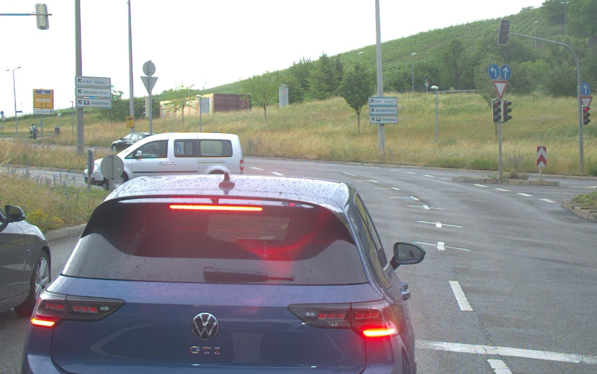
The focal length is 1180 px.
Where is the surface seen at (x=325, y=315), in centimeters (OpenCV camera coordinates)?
(11, 50, 468)

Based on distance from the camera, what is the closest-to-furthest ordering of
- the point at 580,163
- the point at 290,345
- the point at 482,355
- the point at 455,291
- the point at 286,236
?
the point at 290,345
the point at 286,236
the point at 482,355
the point at 455,291
the point at 580,163

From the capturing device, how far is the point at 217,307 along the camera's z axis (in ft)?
15.4

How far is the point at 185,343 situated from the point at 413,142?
73584mm

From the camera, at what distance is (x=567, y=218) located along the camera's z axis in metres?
27.3

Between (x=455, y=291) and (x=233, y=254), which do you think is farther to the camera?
(x=455, y=291)

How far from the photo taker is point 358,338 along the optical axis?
4.76 meters

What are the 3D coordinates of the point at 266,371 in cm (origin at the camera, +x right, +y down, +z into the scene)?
(-13, 72, 468)

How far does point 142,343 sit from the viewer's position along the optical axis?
4.74m

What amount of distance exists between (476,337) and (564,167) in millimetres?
44035

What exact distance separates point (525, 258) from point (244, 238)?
47.3 ft

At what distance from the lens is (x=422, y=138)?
7851cm

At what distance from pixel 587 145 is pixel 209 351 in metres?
57.4

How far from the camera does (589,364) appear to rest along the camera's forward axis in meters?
9.49

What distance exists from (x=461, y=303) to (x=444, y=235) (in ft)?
30.7

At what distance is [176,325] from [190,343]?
0.30 ft

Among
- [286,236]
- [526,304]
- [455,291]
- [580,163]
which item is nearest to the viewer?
[286,236]

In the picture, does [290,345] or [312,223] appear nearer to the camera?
[290,345]

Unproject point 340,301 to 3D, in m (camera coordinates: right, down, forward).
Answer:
(0.17, 0.46, 4.77)

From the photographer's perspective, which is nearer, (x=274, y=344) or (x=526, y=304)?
(x=274, y=344)

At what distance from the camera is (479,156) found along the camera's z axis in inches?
2382

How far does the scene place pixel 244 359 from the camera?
4.69 meters

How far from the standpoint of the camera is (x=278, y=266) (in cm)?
480
